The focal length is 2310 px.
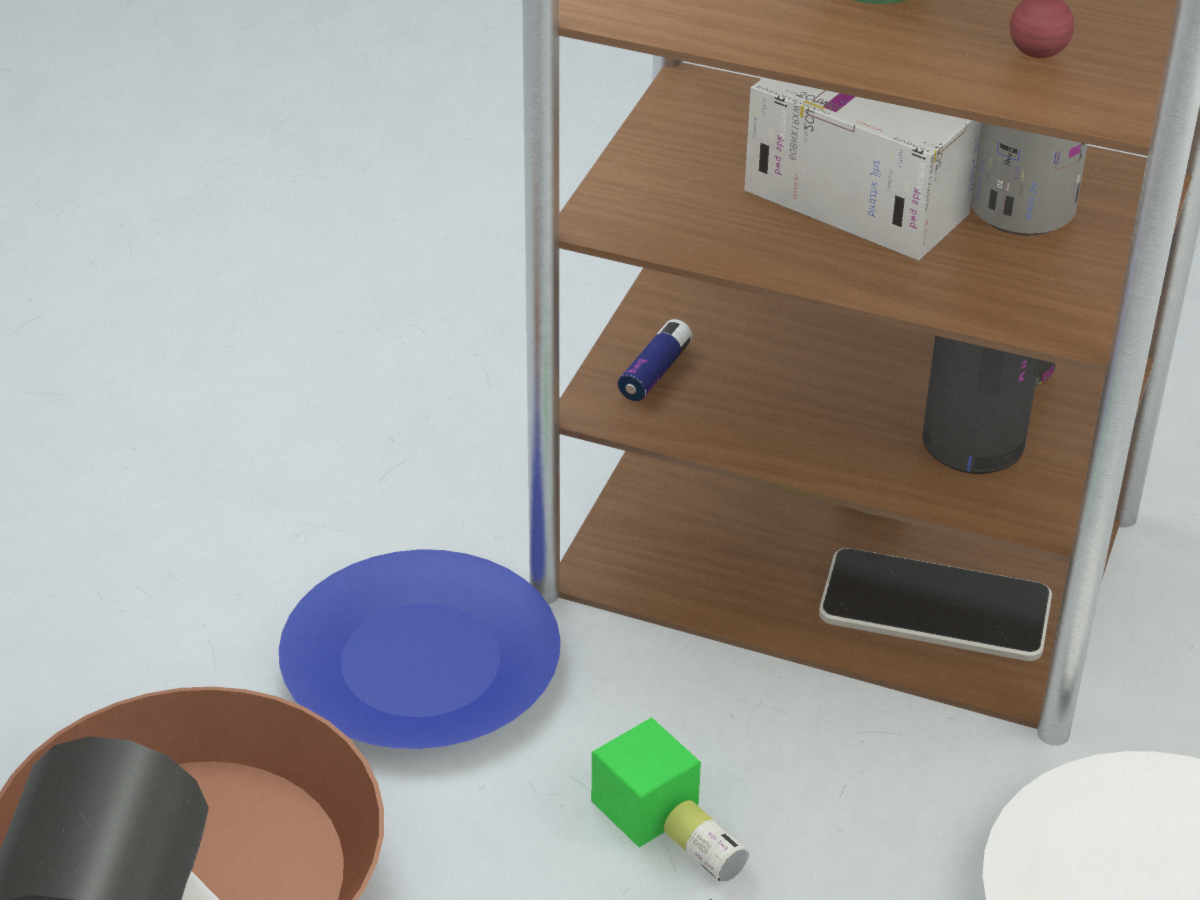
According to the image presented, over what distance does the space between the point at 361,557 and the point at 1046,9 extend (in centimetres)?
63.7

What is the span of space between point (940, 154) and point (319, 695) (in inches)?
20.95

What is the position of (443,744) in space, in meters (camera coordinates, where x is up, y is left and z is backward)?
(-0.188, 0.100, -1.477)

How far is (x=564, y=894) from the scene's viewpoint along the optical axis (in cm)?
140.8

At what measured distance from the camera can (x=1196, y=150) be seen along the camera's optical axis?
1.464 metres

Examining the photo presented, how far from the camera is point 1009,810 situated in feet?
4.702

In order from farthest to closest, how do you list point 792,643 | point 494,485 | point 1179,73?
point 494,485, point 792,643, point 1179,73

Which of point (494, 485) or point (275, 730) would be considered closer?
point (275, 730)

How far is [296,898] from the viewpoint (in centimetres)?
139.8

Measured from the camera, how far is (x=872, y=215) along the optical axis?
140.3 cm

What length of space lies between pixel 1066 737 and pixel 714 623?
0.812 ft

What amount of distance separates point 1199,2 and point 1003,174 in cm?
25.2

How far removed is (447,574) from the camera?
5.268 ft

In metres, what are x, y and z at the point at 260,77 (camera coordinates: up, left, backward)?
(0.343, 0.313, -2.133)

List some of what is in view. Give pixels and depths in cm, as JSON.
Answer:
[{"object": "ball", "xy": [1042, 27], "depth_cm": 127.2}, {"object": "phone", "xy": [936, 604], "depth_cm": 158.6}]

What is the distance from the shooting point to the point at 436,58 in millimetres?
2162

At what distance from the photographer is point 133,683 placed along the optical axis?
154.0cm

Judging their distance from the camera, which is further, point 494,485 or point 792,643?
point 494,485
